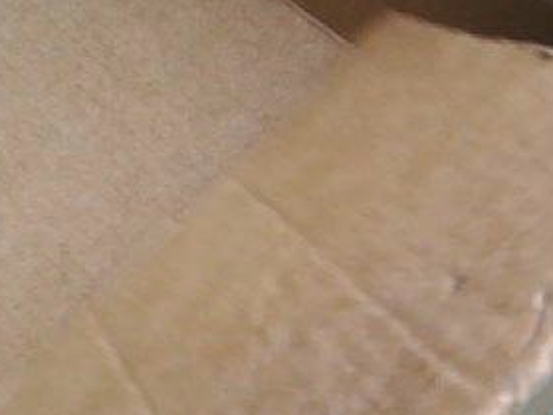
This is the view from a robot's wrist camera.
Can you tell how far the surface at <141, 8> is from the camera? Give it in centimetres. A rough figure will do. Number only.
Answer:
29
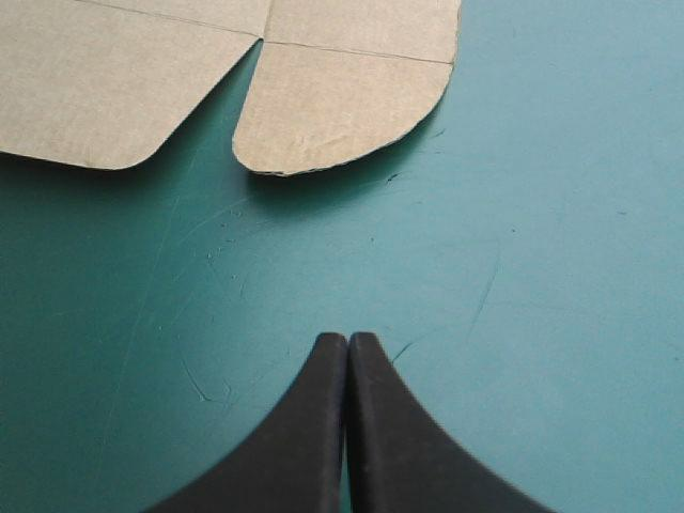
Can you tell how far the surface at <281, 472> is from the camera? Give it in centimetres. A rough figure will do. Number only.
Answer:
7
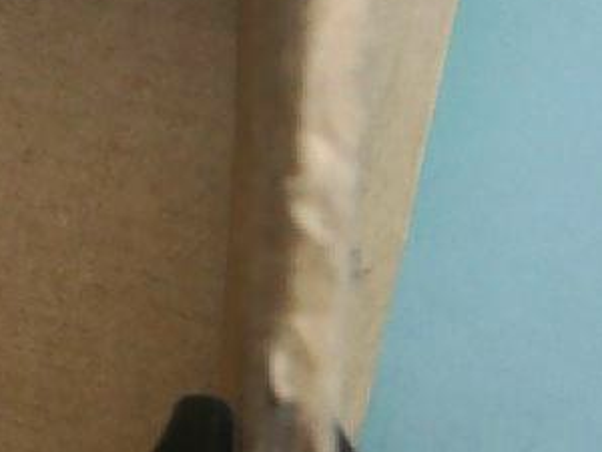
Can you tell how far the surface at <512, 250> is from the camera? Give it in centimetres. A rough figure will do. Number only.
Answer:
45
